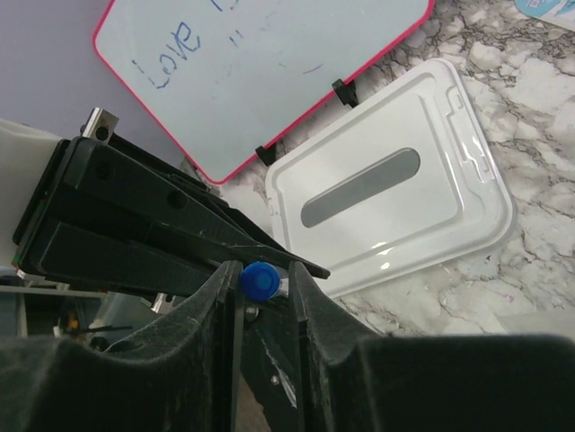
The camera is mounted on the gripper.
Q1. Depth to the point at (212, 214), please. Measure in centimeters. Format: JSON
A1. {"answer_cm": 17.8}

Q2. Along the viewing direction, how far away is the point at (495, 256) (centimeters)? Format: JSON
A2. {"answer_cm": 35.2}

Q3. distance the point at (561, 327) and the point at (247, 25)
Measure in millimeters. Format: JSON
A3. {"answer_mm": 459}

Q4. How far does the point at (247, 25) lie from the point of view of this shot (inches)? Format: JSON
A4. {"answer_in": 19.3}

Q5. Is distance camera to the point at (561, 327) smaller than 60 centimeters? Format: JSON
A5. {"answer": true}

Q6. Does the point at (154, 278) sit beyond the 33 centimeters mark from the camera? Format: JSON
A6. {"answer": false}

